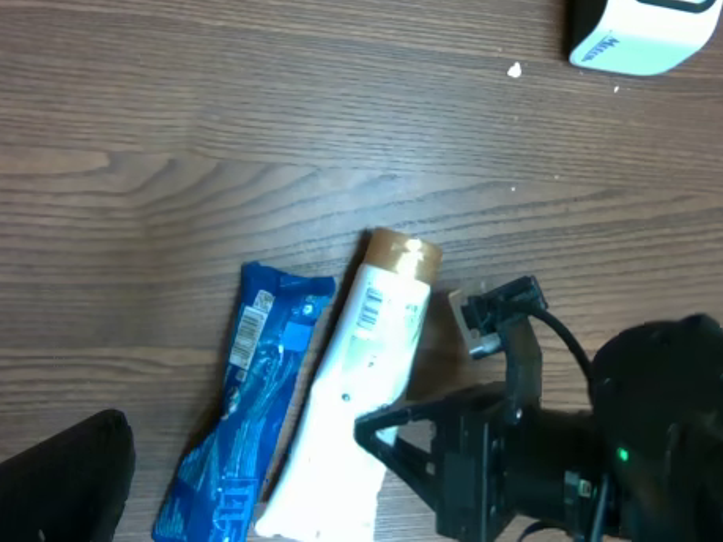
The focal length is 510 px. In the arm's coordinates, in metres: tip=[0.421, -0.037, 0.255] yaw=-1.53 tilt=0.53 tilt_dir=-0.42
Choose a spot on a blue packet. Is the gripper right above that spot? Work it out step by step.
Blue packet: pixel (278, 337)
Spot straight below the gripper: (300, 317)
Offset right in the picture ≈ -0.014 m
Offset up in the picture ≈ -0.012 m
Picture right, in the arm's axes = (cos(yaw), sin(yaw)) = (cos(-1.53), sin(-1.53)) = (0.041, -0.999)
Picture up, in the arm's axes = (-sin(yaw), cos(yaw)) = (0.999, 0.041)
Move = offset right × picture right + offset up × picture up = -0.014 × (0.041, -0.999) + (-0.012) × (0.999, 0.041) = (-0.013, 0.013) m
New position = tip + move = (0.421, -0.037) + (-0.013, 0.013) = (0.408, -0.024) m
Length of the move = √((-0.013)² + 0.013²) = 0.018 m
Lined up (within 0.02 m)? 0.018 < 0.02, so yes
